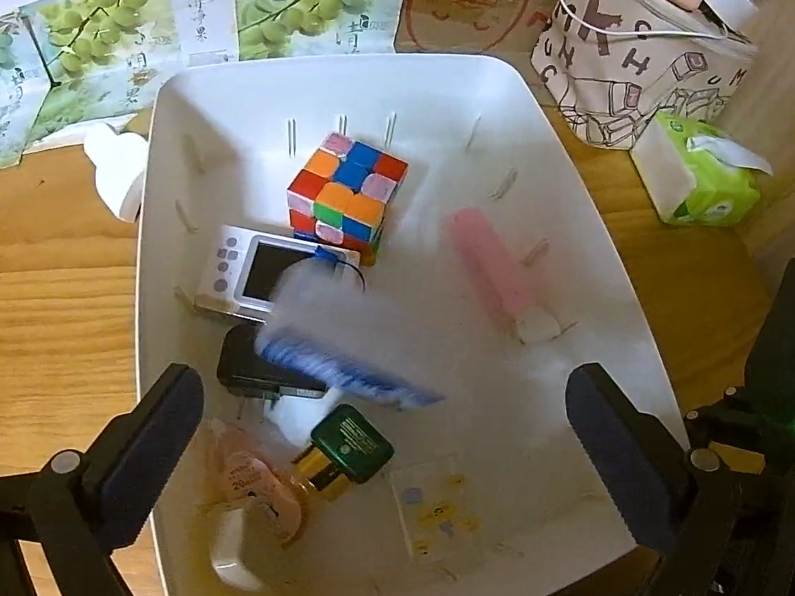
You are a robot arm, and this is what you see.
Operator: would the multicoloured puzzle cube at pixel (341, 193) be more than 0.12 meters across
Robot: no
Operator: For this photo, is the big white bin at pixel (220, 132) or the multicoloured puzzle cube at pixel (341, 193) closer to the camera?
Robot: the multicoloured puzzle cube
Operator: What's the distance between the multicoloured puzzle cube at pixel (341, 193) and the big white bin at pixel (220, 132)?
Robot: ~0.110 meters
